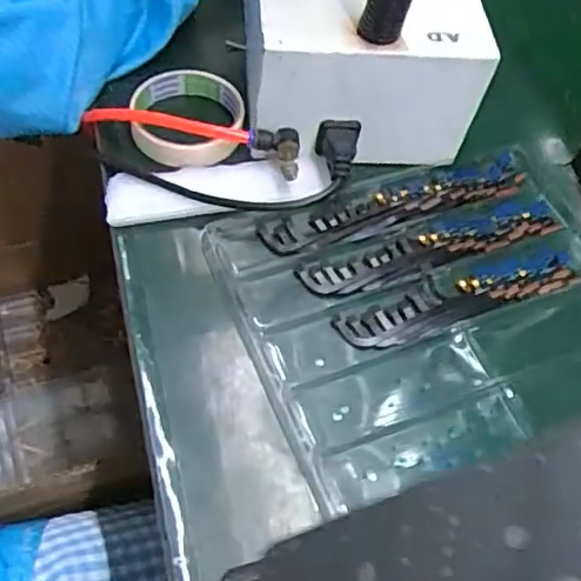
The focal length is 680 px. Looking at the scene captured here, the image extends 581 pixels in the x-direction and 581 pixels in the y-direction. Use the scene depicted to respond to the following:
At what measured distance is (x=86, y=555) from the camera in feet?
1.704

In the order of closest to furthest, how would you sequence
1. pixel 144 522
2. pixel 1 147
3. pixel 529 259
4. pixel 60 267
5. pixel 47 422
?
pixel 529 259 < pixel 144 522 < pixel 1 147 < pixel 47 422 < pixel 60 267

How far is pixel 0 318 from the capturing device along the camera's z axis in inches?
38.21

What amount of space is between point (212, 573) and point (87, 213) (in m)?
0.645

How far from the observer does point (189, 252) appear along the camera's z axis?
18.34 inches

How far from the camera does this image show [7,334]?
3.155 feet

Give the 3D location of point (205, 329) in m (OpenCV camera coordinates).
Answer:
(-0.054, 0.025, 0.432)

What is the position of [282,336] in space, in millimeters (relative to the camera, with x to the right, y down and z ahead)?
(-5, 29, 434)

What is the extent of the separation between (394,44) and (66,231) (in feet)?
2.003

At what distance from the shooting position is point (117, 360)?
0.919m

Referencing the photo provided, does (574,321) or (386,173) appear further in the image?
(386,173)

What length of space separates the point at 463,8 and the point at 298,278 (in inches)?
8.52

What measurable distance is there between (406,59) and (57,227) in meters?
0.610

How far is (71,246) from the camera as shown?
946 millimetres

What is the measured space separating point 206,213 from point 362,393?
164mm

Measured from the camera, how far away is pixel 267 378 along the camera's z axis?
16.44 inches

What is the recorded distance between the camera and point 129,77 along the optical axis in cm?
55.8

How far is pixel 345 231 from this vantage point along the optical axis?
19.03 inches

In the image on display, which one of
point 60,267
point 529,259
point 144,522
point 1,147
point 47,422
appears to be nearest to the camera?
point 529,259

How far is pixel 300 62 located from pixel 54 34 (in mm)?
192

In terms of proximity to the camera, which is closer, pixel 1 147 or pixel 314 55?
pixel 314 55

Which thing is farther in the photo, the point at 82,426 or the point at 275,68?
the point at 82,426

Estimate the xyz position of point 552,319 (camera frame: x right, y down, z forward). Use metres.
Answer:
(0.170, 0.018, 0.458)
